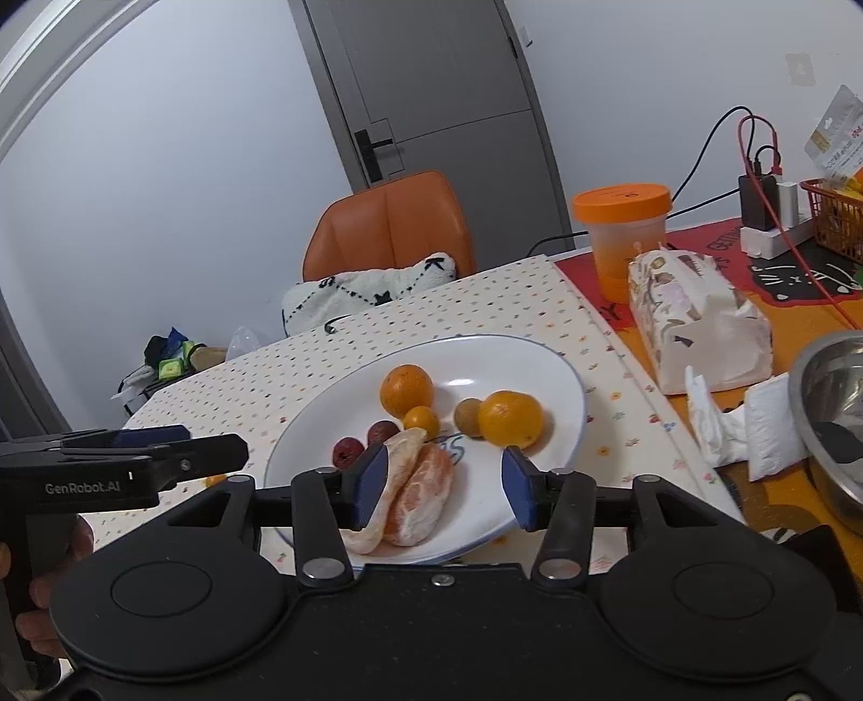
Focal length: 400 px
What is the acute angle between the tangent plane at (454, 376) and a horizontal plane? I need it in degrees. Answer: 41
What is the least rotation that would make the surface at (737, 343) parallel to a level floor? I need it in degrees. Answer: 76
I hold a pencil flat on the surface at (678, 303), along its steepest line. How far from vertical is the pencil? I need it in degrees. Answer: 65
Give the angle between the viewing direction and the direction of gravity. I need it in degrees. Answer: 65
